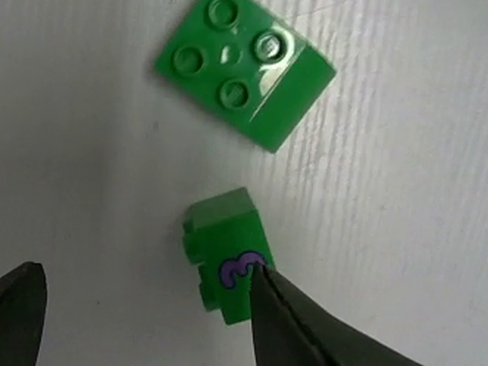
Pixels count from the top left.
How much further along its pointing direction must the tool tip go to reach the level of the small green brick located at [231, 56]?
54 mm along the approach axis.
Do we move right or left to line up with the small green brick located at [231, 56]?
Right, judging by the image.
